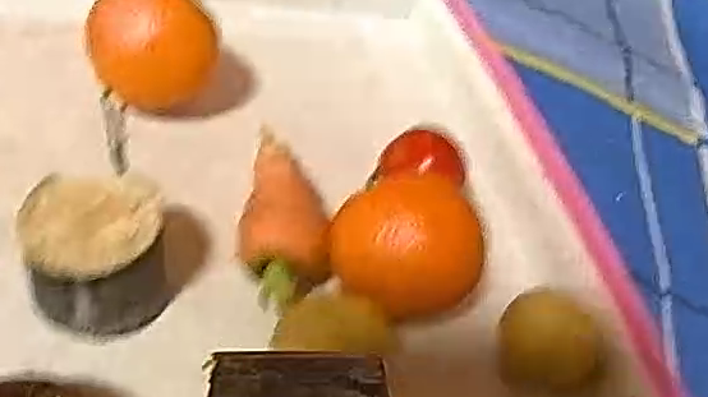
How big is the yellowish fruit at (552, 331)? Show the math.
Physical span ≈ 2.5 cm
Opposite edges: (543, 386), (559, 291)
Apparent span = √((559 − 543)² + (386 − 291)²) = 96 px
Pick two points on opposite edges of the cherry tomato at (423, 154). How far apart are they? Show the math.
Physical span ≈ 2.4 cm
Opposite edges: (383, 151), (463, 157)
Apparent span = √((463 − 383)² + (157 − 151)²) = 80 px
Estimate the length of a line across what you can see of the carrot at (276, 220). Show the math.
Physical span ≈ 2.2 cm
Opposite edges: (239, 220), (327, 220)
Apparent span = 327 − 239 = 88 px
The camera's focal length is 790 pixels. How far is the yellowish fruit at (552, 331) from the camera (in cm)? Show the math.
Distance from the camera = focal length × physical span ÷ apparent span = 790 × 2.5 ÷ 96 = 20.6 cm
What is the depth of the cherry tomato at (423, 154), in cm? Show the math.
Distance from the camera = focal length × physical span ÷ apparent span = 790 × 2.4 ÷ 80 = 23.7 cm
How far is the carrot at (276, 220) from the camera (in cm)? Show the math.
Distance from the camera = focal length × physical span ÷ apparent span = 790 × 2.2 ÷ 88 = 19.8 cm
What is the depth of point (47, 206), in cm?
17.3
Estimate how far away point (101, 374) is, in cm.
17.6
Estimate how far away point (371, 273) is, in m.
0.18
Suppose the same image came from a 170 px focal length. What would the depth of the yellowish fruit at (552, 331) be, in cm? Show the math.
Distance from the camera = focal length × physical span ÷ apparent span = 170 × 2.5 ÷ 96 = 4.4 cm
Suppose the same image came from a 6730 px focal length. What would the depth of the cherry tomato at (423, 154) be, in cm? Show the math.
Distance from the camera = focal length × physical span ÷ apparent span = 6730 × 2.4 ÷ 80 = 201.9 cm
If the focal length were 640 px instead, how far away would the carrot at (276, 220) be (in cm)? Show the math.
Distance from the camera = focal length × physical span ÷ apparent span = 640 × 2.2 ÷ 88 = 16.0 cm
